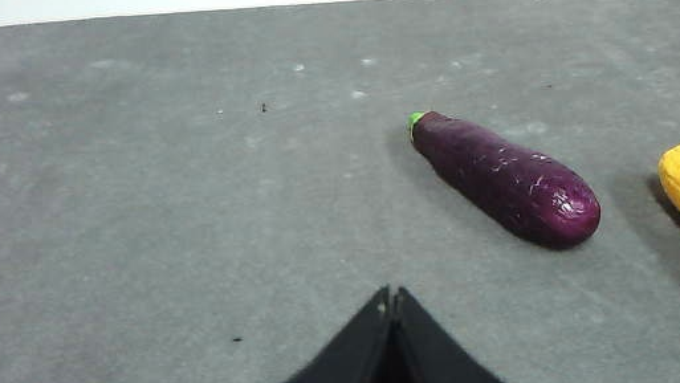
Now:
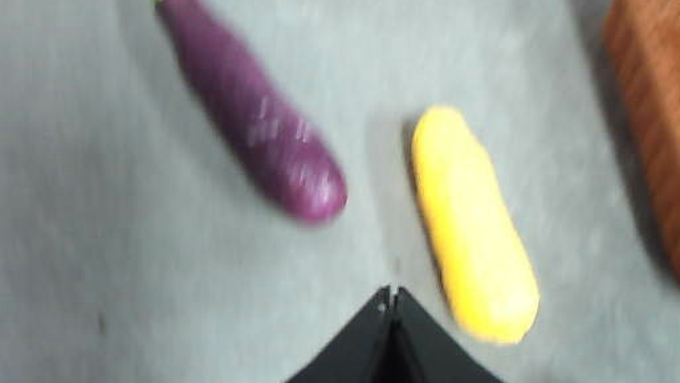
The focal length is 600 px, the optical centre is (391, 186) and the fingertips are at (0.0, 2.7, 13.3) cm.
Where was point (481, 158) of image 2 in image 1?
out of view
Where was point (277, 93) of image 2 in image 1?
[512, 145]
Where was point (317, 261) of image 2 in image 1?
[590, 280]
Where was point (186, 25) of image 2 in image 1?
[432, 127]
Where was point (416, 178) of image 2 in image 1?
[677, 207]
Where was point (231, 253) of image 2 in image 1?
[501, 280]
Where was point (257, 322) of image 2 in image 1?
[539, 328]
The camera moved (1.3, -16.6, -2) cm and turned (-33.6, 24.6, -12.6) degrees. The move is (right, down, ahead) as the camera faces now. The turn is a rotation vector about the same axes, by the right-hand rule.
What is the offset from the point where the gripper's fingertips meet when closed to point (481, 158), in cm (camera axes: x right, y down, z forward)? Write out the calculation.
Same point in image 1: out of view, so can't triangulate
Depth by eye ≈ 34.1 cm
Right of the camera = (x - centre x) · depth / focal length = (481 - 391) · 34.1 / 600 = 5.1 cm
Down from the camera = (y - centre y) · depth / focal length = (158 - 186) · 34.1 / 600 = -1.6 cm
From the fingertips = (right, down, depth) - fingertips = (5.1, -1.6, 34.1) - (0.0, 2.7, 13.3) = (5.1, -4.3, 20.8) cm
Is that point where the fingertips would close? no
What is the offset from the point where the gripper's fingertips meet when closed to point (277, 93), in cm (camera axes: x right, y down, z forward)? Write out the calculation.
Same point in image 1: (512, 145)
Lens distortion: small
With the camera's turn undone = (512, 145) rotated by (33.6, -24.6, 12.6) degrees = (297, -273)
Parallax in y = -273 - 93 = -366 px
Pixels from centre = -273 - 186 = -459 px
Depth = (focal length · move down - pixels from centre · move ahead) / parallax = (600 · (-16.6) - (-459) · (-2)) / (-366) = (-9960 - 918) / (-366) = -10878 / (-366) = 29.7 cm
Right of the camera = (x - centre x) · depth / focal length = (277 - 391) · 29.7 / 600 = -5.6 cm
Down from the camera = (y - centre y) · depth / focal length = (93 - 186) · 29.7 / 600 = -4.6 cm
From the fingertips = (right, down, depth) - fingertips = (-5.6, -4.6, 29.7) - (0.0, 2.7, 13.3) = (-5.6, -7.3, 16.4) cm
Is that point where the fingertips would close? no
